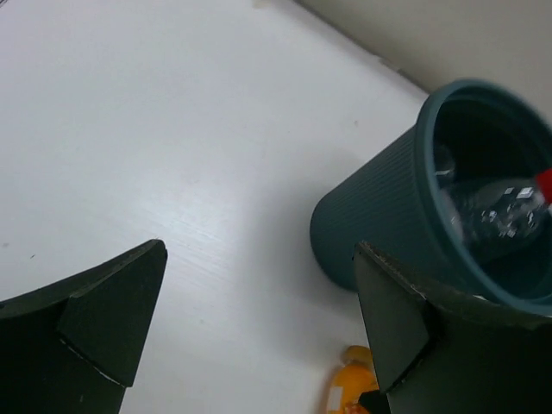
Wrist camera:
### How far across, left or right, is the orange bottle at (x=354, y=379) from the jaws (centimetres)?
right by 10.8 cm

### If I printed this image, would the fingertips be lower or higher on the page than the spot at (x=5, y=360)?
higher

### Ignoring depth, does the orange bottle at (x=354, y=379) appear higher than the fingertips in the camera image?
no

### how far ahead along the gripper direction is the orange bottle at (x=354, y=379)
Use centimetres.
1.9 cm

